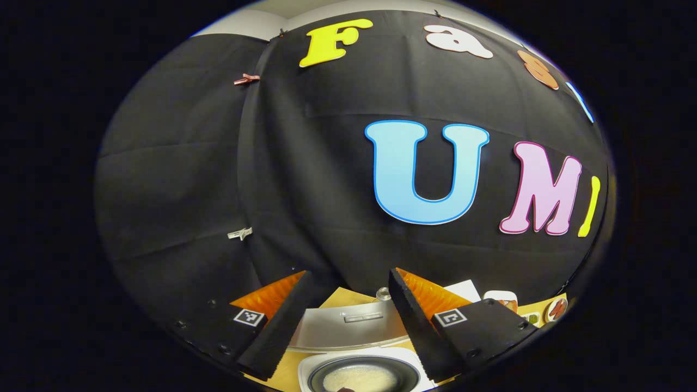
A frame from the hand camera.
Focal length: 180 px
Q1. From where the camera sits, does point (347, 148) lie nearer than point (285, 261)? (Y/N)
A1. Y

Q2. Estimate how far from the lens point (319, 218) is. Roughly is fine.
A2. It's 52cm away.

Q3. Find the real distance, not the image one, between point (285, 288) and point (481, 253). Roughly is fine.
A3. The distance is about 50cm.

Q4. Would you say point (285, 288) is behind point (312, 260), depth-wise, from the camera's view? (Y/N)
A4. N

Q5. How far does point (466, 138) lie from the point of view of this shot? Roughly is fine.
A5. 33cm.

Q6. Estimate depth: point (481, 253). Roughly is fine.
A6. 37cm or so.

